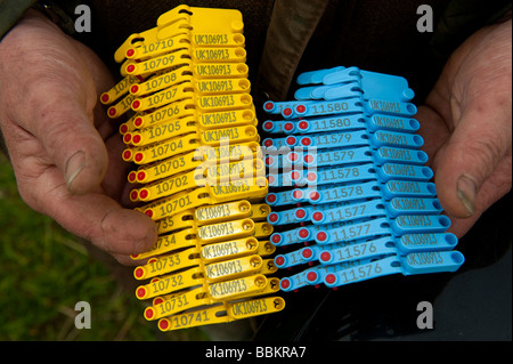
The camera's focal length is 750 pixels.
### Is the yellow ear tag @ x=204, y=19 more than 4 cm in width? Return a boolean.
False

